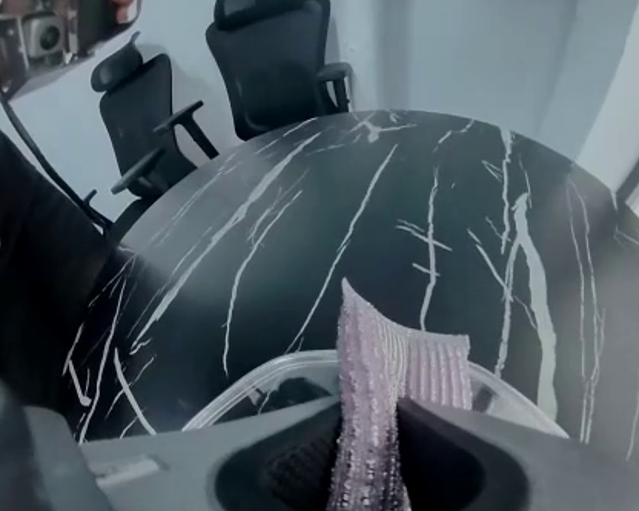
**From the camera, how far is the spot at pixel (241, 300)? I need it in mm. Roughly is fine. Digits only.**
199

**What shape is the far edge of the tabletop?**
The far edge of the tabletop is curved, like part of a circle or oval.

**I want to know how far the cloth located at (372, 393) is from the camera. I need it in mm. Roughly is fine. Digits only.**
88

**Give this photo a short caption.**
Gripper holding a ribbed pink cloth

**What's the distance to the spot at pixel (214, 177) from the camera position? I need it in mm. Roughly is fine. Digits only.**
366

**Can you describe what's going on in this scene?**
A dark gripper is holding a pale pink, ribbed piece of fabric in front of a black table with white marble-like veins. A clear plastic rim shows behind the gripper. Two black office chairs with headrests stand on the far side, near a pale wall.

